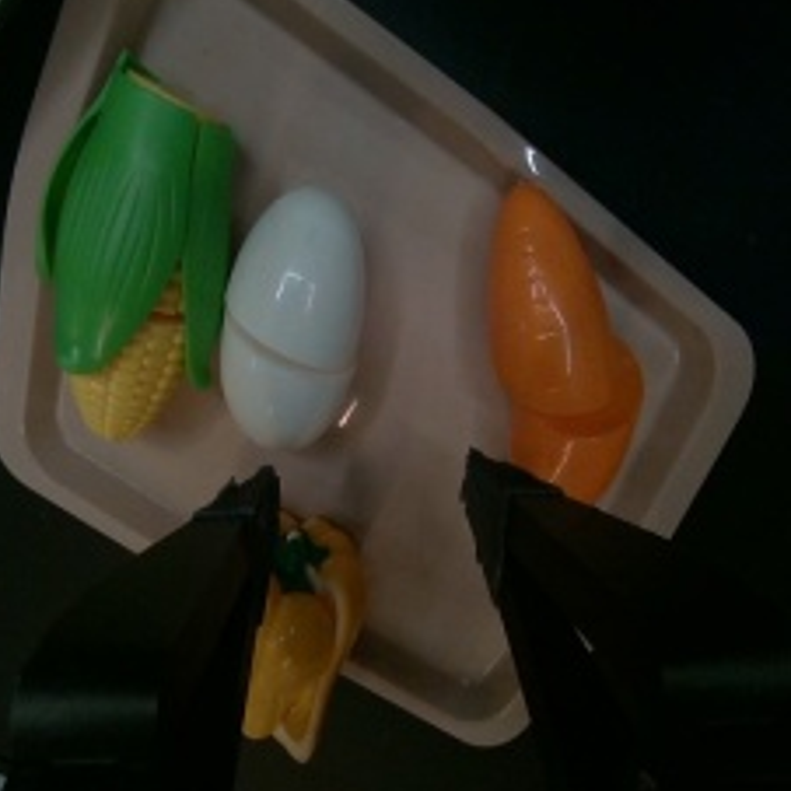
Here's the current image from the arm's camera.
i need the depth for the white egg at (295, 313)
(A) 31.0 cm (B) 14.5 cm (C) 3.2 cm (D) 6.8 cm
(B)
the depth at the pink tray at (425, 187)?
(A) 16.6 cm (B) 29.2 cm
(A)
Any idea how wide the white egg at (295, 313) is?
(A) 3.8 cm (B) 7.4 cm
(A)
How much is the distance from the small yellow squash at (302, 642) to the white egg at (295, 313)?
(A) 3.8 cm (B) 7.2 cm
(B)
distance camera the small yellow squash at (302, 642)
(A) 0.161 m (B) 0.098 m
(A)
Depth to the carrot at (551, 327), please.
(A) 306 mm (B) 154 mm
(B)
